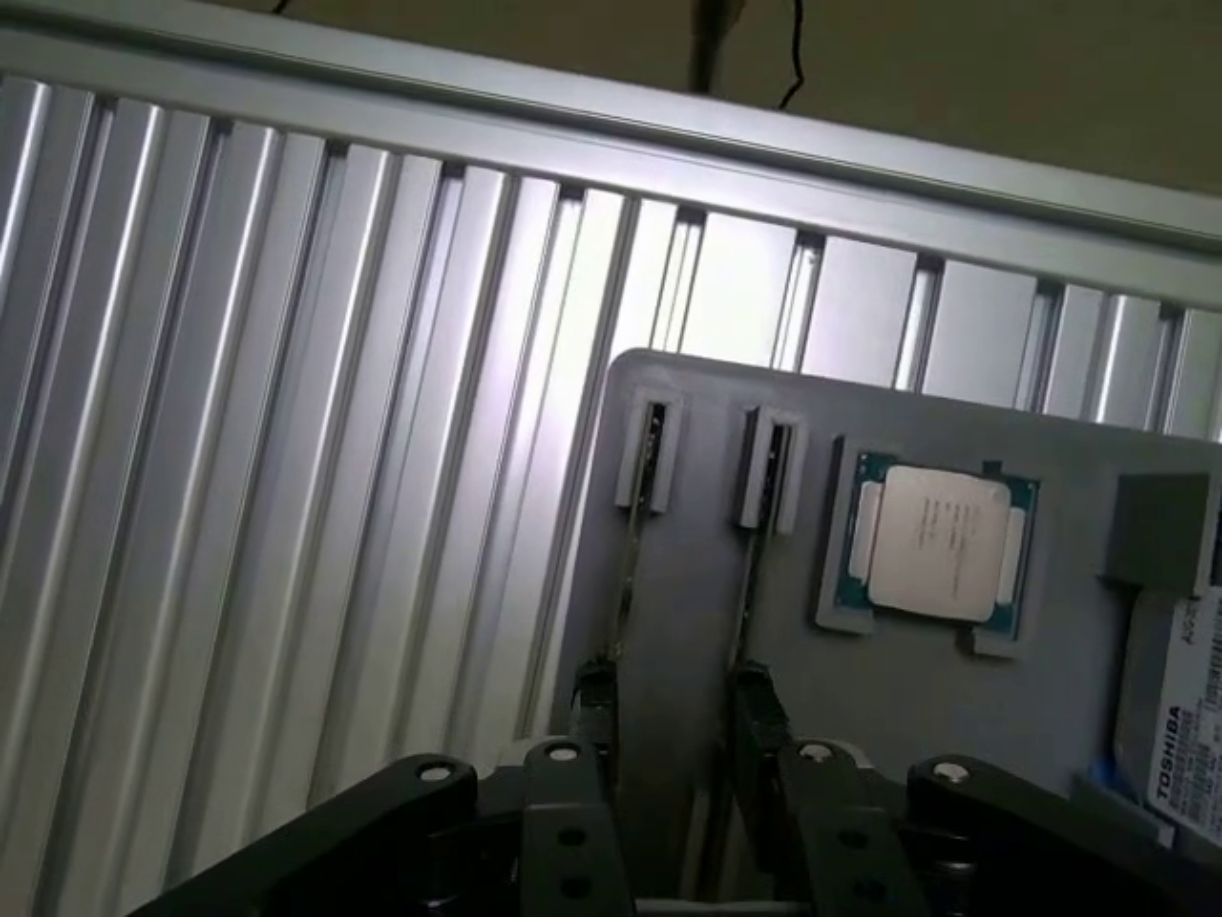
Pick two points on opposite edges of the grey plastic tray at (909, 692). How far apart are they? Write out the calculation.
True size ≈ 16.7 cm
Edges: (570, 610), (1113, 699)
Apparent size = √((1113 - 570)² + (699 - 610)²) = 550 px
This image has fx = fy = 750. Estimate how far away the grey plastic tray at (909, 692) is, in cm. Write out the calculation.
Depth = focal length · true size / apparent size = 750 · 16.7 / 550 = 22.8 cm
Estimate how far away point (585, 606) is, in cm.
23.2
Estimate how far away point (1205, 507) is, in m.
0.192
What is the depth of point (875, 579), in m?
0.216
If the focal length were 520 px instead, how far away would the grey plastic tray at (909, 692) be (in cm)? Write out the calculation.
Depth = focal length · true size / apparent size = 520 · 16.7 / 550 = 15.8 cm
